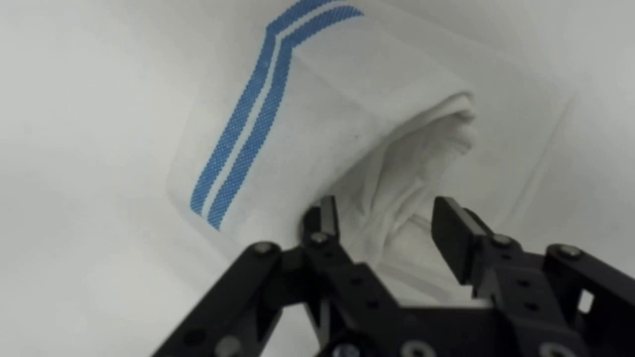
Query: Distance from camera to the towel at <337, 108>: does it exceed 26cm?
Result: No.
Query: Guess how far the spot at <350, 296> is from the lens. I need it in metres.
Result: Depth: 0.092m.
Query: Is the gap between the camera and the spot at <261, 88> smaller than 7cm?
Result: No.
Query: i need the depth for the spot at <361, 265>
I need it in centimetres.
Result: 10.4cm from the camera.
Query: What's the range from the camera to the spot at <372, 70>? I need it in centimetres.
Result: It's roughly 15.8cm from the lens.
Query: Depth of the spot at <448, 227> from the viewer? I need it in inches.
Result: Estimated at 5.9in.
